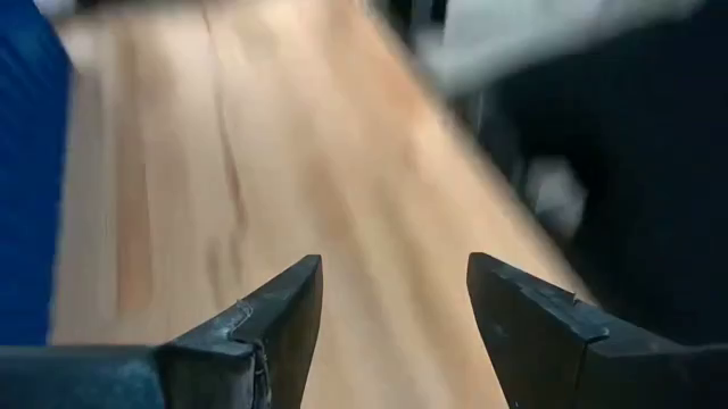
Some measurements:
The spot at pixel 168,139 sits 402 mm from the camera.
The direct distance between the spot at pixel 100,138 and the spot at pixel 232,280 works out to 247 mm.
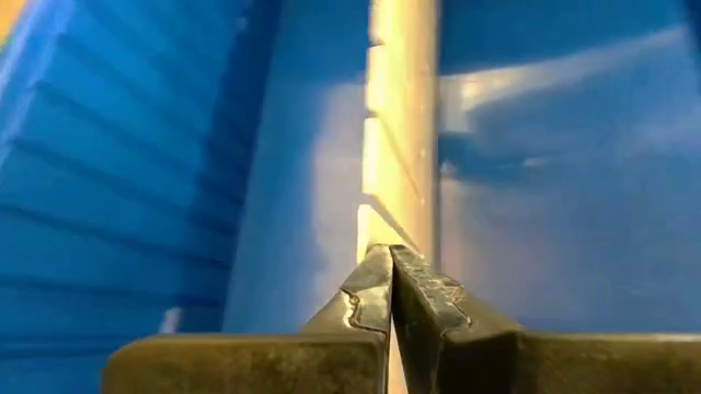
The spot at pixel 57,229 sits 192 mm from the camera.
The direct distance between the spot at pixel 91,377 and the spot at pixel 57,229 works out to 88 mm.
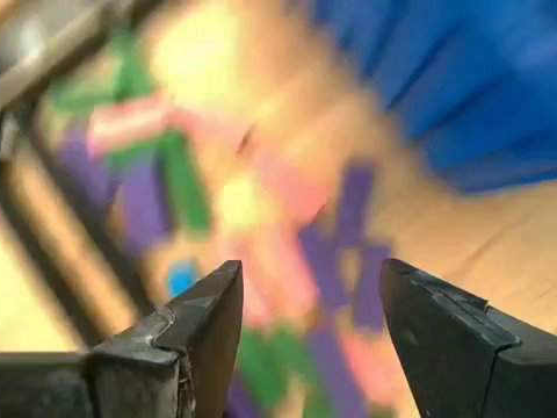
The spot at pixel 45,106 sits 360 mm from the camera.
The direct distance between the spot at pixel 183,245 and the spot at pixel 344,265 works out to 141 mm.
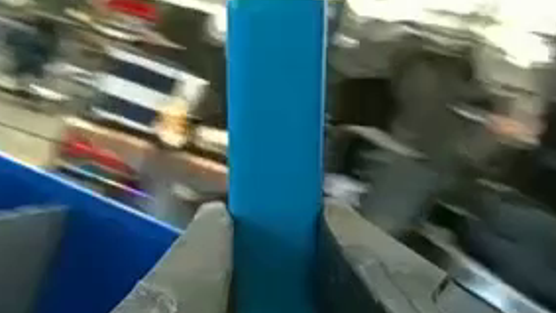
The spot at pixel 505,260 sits 251 mm from the camera.
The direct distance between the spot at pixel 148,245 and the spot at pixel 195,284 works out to 499 mm.
